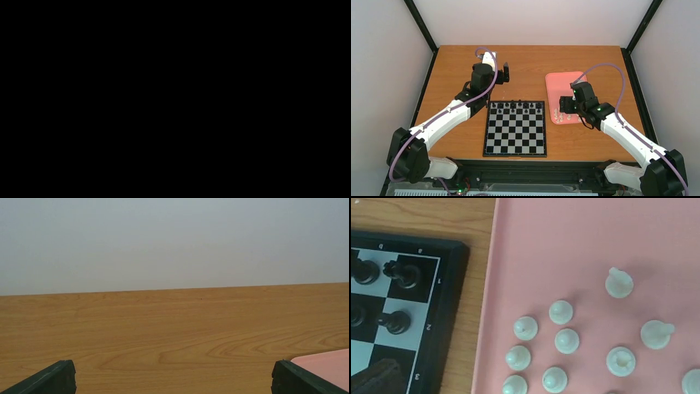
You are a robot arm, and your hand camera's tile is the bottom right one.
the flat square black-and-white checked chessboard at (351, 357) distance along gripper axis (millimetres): 113
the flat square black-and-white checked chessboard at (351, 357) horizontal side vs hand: left
